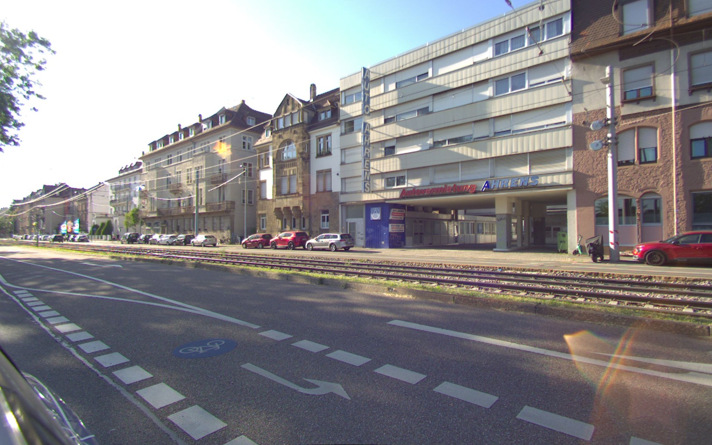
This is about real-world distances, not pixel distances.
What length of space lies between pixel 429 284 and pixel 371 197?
71.7ft

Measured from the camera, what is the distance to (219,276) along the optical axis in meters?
11.4

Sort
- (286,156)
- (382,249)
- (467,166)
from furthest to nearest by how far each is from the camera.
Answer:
(286,156), (382,249), (467,166)

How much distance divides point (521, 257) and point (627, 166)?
7.53m

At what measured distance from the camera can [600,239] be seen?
18.9 meters

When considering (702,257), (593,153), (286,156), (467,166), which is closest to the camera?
(702,257)

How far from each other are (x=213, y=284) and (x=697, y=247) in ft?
62.5

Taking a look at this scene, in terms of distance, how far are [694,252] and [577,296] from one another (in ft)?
37.1

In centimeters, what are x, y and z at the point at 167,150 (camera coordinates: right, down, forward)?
(-3074, -1151, 6207)

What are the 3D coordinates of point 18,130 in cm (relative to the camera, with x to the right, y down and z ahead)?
(-2749, -731, 3067)

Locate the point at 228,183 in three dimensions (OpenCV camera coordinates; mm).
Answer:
(-16256, -4887, 49370)

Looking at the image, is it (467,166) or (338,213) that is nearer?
(467,166)

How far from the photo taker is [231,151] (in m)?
49.6

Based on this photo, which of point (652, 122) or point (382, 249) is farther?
point (382, 249)

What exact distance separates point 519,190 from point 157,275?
71.0 feet

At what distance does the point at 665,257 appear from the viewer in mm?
16293

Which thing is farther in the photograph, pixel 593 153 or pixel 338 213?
pixel 338 213

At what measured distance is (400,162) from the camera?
31001 mm

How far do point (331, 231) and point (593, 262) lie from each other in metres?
22.8

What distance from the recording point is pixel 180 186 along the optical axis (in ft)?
194

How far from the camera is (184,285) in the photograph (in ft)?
31.6

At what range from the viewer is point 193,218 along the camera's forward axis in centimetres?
5602

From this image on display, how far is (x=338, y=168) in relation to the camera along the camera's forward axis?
36.0 meters
